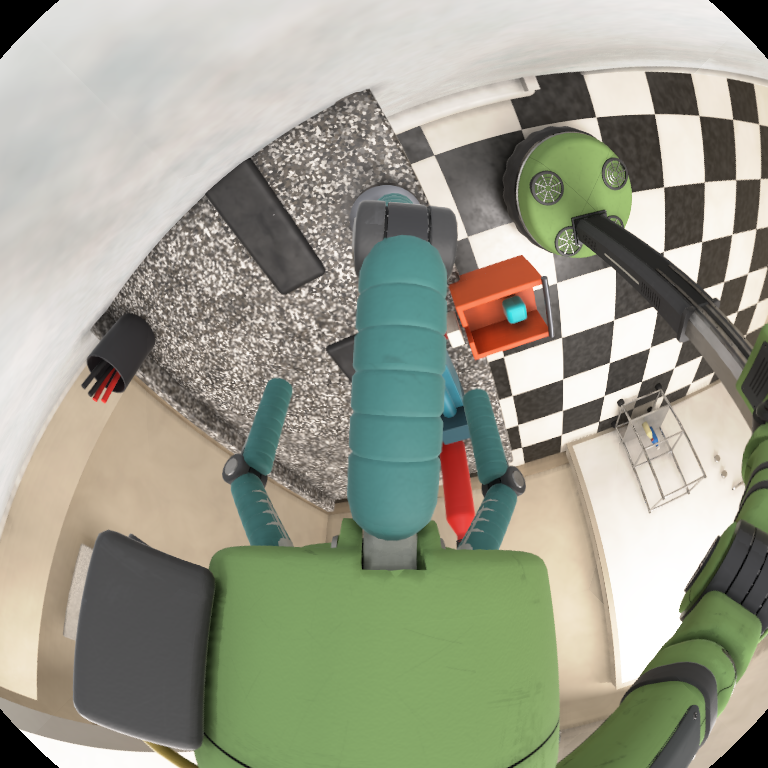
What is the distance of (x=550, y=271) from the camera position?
1301mm

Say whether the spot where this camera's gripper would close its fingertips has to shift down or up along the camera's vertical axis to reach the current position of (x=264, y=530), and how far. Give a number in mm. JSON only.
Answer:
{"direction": "down", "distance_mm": 64}

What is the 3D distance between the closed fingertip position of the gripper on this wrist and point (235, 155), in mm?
296

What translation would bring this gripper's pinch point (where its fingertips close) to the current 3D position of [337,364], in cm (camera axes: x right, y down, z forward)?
(-8.5, -1.9, 42.6)

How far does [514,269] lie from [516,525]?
273.8cm

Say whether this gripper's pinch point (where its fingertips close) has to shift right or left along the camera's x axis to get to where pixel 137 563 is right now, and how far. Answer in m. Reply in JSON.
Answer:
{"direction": "left", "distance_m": 0.037}

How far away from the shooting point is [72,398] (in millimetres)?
854

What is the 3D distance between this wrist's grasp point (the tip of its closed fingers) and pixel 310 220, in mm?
331

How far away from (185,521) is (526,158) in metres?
2.900

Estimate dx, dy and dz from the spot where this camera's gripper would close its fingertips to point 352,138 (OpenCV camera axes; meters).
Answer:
(-0.038, -0.285, 0.155)

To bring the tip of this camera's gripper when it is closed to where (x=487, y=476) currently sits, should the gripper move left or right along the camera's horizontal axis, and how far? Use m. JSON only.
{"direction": "right", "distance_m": 0.044}

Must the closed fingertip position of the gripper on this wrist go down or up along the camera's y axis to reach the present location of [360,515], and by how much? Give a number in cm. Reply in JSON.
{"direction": "down", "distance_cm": 3.5}

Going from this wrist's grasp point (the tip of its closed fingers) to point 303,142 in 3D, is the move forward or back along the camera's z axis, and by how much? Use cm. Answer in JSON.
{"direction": "forward", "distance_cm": 15.5}

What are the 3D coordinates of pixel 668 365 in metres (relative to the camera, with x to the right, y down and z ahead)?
(2.364, -0.154, 1.729)

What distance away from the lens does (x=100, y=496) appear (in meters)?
1.223

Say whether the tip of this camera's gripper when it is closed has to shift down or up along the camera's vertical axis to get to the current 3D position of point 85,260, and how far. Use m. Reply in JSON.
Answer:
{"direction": "up", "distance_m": 0.078}

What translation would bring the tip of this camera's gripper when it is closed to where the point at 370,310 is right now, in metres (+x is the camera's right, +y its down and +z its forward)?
(-0.001, 0.007, -0.089)

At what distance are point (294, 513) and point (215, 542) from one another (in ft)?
3.540

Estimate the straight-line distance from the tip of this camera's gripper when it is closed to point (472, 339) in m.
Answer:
0.345

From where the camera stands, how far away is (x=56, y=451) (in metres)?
0.718
